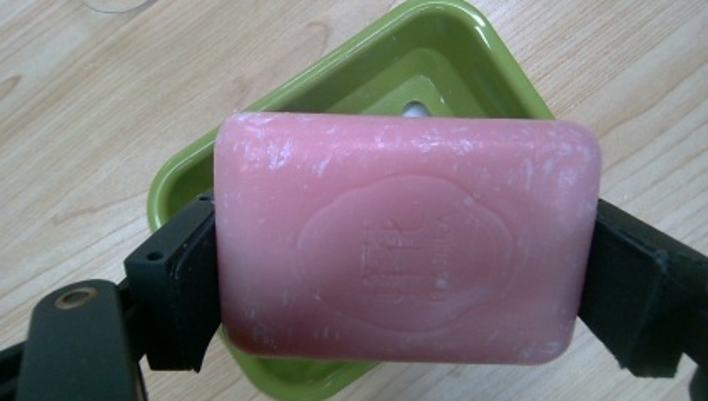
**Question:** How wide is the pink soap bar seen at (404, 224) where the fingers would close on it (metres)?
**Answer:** Approx. 0.049 metres

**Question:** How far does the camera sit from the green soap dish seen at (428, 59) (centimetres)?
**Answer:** Approx. 13.1 centimetres

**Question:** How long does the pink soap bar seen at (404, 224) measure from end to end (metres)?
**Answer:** Approx. 0.075 metres

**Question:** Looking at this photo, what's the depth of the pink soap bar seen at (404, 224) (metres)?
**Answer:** Approx. 0.068 metres

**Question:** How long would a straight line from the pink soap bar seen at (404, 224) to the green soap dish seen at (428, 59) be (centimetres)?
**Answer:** Approx. 8.5 centimetres

